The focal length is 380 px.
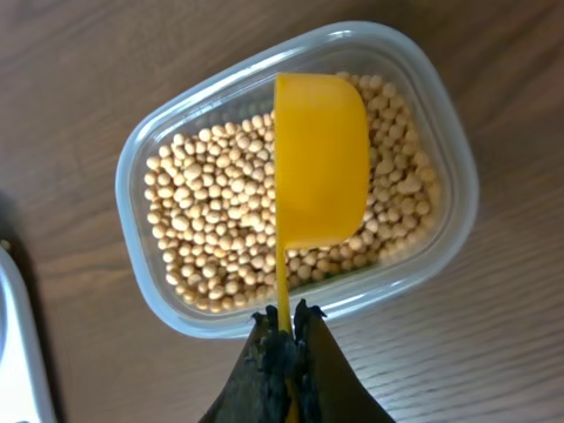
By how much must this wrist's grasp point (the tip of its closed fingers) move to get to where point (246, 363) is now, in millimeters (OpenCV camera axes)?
(-6, -4, -19)

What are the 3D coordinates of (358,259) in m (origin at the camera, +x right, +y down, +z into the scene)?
(0.036, 0.022, 0.179)

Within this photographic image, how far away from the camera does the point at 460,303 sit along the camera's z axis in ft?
0.684

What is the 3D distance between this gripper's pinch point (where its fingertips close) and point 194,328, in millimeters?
90

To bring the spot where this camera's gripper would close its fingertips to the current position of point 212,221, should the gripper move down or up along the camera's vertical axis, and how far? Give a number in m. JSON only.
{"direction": "up", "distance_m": 0.029}

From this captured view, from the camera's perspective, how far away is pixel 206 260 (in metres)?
0.197

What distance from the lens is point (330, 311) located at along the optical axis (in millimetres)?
162

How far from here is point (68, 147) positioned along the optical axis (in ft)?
0.973

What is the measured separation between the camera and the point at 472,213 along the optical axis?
146mm

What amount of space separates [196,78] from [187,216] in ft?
0.387

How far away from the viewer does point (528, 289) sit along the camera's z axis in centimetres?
19.9

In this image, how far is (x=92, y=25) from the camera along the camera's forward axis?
29.8 centimetres

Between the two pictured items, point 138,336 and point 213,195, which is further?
point 138,336

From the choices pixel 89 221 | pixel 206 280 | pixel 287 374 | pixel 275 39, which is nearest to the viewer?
pixel 287 374

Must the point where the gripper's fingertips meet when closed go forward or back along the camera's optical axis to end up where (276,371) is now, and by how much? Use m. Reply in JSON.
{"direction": "back", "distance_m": 0.023}

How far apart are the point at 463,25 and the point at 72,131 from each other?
0.284m

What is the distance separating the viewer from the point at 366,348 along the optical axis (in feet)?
0.728

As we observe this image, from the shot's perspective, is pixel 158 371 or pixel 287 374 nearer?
pixel 287 374

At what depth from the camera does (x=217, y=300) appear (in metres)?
0.186

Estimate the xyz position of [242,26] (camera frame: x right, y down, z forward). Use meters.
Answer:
(-0.027, -0.126, 0.258)

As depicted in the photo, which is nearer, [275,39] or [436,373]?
[436,373]

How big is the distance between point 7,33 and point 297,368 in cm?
39.5

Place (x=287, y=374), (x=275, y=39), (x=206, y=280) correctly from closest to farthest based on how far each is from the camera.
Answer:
1. (x=287, y=374)
2. (x=206, y=280)
3. (x=275, y=39)

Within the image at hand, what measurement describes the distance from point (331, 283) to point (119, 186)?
115mm

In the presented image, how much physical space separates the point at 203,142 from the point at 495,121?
0.159 meters

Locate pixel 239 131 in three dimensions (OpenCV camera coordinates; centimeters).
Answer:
(-2.3, -4.4, 20.7)

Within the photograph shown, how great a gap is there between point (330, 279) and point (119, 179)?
115 millimetres
